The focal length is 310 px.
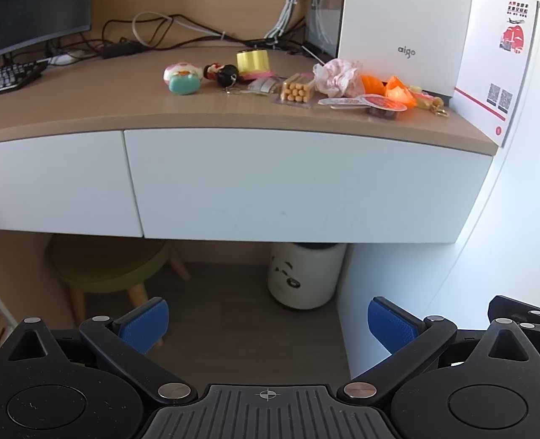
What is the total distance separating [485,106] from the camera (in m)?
0.348

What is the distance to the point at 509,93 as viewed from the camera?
0.295 m

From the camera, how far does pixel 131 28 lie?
676mm

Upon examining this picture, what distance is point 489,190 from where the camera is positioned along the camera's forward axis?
35.8 cm

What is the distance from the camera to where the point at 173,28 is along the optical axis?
0.701m

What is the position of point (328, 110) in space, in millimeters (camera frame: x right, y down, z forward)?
(67, -124, 338)

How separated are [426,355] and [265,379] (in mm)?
954

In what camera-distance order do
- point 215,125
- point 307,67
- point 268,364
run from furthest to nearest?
1. point 268,364
2. point 307,67
3. point 215,125

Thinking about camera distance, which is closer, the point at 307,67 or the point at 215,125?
the point at 215,125

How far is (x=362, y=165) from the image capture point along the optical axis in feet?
1.157

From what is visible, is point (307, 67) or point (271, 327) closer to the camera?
point (307, 67)

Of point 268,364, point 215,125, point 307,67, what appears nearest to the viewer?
point 215,125

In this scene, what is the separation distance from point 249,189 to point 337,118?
0.426 ft

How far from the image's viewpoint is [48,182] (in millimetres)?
342

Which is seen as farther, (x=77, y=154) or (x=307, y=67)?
(x=307, y=67)

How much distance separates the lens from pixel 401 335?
10.3 cm

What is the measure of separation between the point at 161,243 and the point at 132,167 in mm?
563

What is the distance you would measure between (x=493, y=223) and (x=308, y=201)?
0.861 feet

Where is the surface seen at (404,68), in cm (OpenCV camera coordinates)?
(20.6, -23.0, 40.7)

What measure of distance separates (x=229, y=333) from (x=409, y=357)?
40.40 inches

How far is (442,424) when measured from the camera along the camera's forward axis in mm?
44

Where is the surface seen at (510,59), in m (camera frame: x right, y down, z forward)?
(0.314, -0.208, 0.276)

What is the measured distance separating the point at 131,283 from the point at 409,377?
855 millimetres
